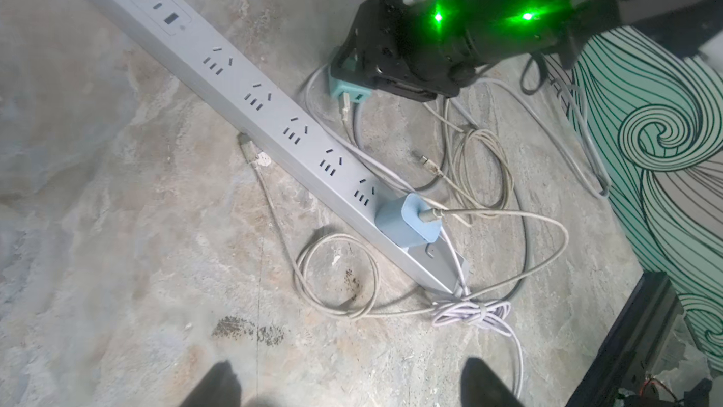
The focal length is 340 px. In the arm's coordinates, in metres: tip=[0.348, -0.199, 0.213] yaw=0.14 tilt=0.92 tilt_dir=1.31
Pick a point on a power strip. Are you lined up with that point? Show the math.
Power strip: pixel (267, 103)
Spot straight below the gripper: (225, 334)
Error right in the picture ≈ 0.010 m
Error up in the picture ≈ 0.181 m
Picture right, in the arm's axes = (cos(yaw), sin(yaw)) = (cos(0.14), sin(0.14)) = (0.990, 0.140)
Picture up, in the arm's axes = (-sin(yaw), cos(yaw)) = (-0.140, 0.990)
Move = error right * picture right + error up * picture up = 0.010 * (0.990, 0.140) + 0.181 * (-0.140, 0.990) = (-0.015, 0.181) m
Goal = tip + move = (0.348, -0.199) + (-0.015, 0.181) = (0.333, -0.018) m
Length of the move = sqrt((-0.015)^2 + 0.181^2) = 0.182 m
Lined up (within 0.02 m)? 0.182 >= 0.02, so no
